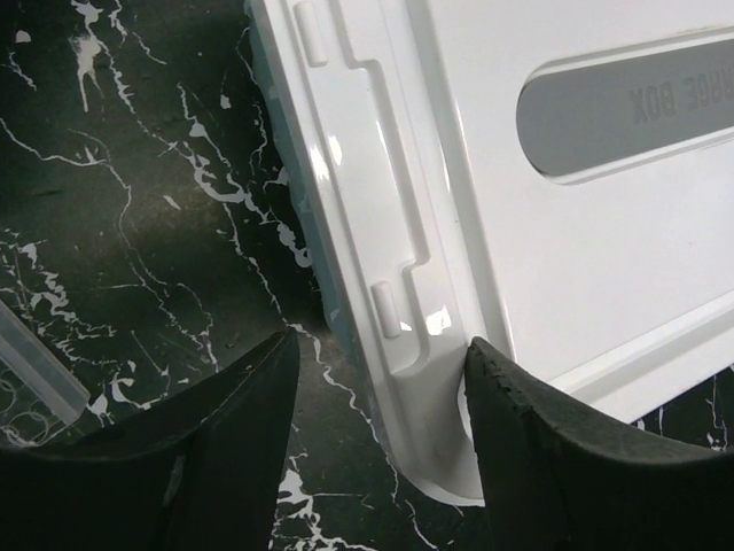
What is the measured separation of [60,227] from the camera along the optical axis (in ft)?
0.789

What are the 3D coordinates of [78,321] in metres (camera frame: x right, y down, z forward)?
(-0.140, 0.023, 0.245)

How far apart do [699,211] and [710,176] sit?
0.56 inches

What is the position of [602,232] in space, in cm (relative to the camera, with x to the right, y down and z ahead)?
(7.6, -1.4, 15.7)

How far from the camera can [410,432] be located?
0.137m

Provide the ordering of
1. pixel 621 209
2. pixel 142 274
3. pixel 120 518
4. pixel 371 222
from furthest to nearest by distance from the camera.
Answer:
1. pixel 142 274
2. pixel 621 209
3. pixel 371 222
4. pixel 120 518

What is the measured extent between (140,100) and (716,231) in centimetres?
26.1

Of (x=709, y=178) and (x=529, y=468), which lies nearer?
(x=529, y=468)

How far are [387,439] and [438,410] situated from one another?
17 mm

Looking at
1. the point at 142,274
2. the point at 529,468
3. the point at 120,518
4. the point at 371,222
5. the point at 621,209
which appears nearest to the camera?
the point at 120,518

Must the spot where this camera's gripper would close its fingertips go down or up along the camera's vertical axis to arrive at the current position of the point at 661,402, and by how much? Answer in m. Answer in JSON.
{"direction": "down", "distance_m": 0.026}

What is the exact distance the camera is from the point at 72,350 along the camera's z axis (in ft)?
0.805

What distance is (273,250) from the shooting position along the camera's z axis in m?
0.277

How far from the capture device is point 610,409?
16.1 cm

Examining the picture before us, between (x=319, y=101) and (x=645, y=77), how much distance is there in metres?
0.113

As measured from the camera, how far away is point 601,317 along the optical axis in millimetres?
159

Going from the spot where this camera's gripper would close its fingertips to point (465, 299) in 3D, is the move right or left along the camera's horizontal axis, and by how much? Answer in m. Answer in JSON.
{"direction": "right", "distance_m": 0.025}

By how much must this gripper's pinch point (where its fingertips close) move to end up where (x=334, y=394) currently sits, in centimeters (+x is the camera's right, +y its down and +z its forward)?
(-2.2, 5.1, 14.5)

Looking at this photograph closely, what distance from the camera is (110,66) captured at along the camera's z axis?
243 millimetres

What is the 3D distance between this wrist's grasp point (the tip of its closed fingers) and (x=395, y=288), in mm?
22

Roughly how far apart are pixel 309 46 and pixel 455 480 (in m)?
0.124

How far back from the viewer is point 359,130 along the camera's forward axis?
127 mm

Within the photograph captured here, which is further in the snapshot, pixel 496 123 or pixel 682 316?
pixel 682 316

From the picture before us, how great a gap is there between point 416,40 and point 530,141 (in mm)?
44

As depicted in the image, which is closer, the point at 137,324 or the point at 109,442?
the point at 109,442

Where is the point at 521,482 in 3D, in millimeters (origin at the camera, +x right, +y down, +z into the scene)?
(27, 36, 84)

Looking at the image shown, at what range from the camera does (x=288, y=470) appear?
287 millimetres
